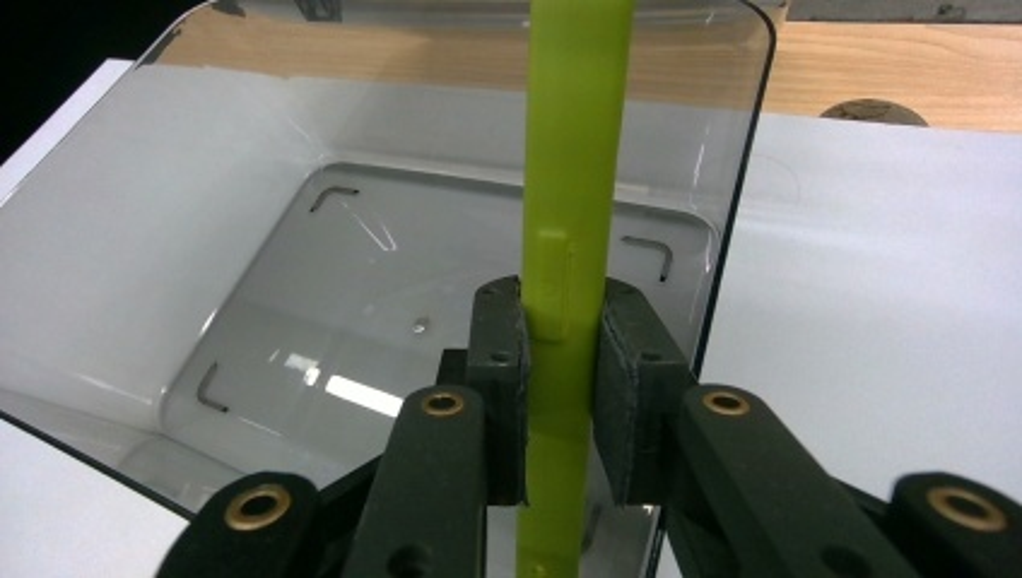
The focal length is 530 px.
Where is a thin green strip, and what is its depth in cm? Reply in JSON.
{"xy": [579, 39], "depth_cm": 7.3}
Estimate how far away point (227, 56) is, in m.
0.23
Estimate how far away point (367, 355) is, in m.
0.23
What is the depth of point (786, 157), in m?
0.23
